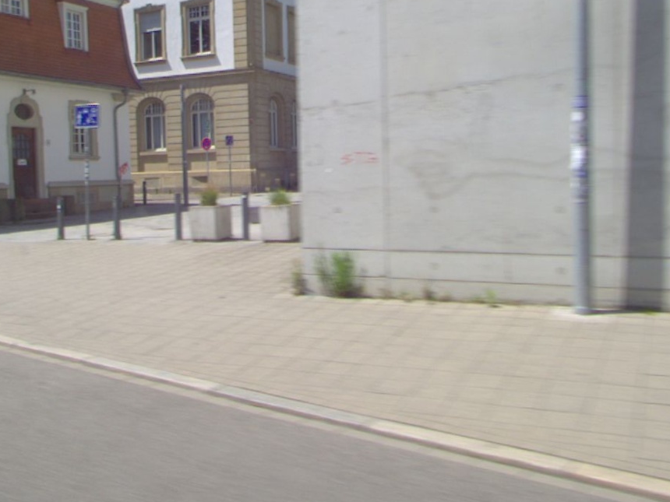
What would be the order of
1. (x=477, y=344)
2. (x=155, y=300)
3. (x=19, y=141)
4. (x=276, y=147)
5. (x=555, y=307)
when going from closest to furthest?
(x=477, y=344)
(x=555, y=307)
(x=155, y=300)
(x=19, y=141)
(x=276, y=147)

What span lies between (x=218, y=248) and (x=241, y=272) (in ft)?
8.72

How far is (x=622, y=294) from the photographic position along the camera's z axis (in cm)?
790

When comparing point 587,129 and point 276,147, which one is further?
point 276,147

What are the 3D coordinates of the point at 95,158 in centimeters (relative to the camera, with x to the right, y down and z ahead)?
(-856, -315, 2639)

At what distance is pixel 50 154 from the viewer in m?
24.4

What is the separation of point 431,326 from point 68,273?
657 centimetres

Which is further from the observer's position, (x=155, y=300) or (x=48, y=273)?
(x=48, y=273)

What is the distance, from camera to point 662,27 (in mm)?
7525

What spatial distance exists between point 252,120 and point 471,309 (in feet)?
100.0

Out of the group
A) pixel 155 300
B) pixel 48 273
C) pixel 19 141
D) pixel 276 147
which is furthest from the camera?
pixel 276 147

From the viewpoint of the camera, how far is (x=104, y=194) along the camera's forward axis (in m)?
26.9

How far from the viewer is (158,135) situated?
1597 inches

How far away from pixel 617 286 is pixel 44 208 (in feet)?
64.8

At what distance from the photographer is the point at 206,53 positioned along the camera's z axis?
46.2 meters

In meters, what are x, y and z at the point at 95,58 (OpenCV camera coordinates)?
(-8.64, -6.64, 26.50)

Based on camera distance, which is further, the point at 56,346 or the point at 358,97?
the point at 358,97

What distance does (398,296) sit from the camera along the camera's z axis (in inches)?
347

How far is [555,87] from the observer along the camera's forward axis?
26.0ft

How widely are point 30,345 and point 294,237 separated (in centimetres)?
675

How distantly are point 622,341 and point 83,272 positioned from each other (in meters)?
7.97

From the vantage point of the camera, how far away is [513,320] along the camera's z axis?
7.77 metres

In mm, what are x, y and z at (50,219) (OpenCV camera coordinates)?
(-8814, -900, 22868)
